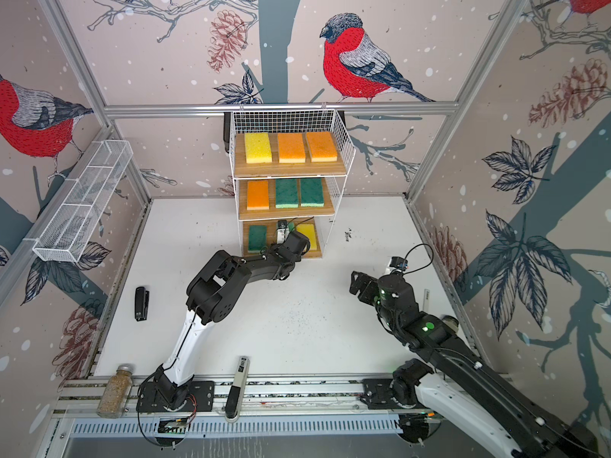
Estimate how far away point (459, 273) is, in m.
0.971
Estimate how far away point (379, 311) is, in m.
0.670
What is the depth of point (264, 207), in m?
0.843
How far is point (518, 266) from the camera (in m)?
0.729
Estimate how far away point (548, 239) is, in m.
0.649
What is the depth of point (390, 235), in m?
1.099
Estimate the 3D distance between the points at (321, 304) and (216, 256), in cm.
47.2
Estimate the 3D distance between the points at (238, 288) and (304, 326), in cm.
40.7
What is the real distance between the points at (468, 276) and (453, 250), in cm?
10.2
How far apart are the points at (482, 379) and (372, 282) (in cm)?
27.7
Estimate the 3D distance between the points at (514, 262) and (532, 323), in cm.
15.3
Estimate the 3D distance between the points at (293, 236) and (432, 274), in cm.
56.0
